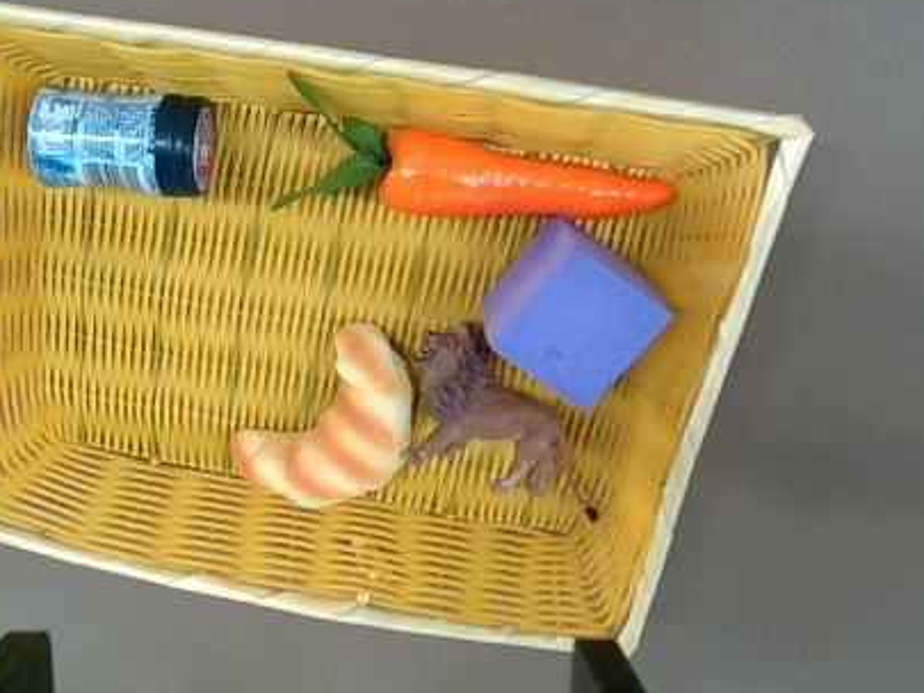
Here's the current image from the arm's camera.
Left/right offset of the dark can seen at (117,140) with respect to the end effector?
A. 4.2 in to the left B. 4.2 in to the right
A
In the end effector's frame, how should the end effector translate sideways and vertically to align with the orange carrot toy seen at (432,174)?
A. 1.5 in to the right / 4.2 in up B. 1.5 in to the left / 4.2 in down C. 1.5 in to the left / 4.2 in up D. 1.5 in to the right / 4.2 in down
A
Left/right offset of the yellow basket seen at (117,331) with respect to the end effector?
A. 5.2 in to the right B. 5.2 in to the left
B
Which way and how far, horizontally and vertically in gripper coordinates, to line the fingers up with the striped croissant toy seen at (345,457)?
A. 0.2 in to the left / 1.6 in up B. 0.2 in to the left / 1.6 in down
B
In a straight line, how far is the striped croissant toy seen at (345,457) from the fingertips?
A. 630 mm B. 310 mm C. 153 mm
B
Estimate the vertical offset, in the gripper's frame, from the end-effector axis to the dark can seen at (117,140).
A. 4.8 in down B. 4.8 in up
B
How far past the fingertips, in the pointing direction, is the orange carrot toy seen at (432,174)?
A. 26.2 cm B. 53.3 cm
A
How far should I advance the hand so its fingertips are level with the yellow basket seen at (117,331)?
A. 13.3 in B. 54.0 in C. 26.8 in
A
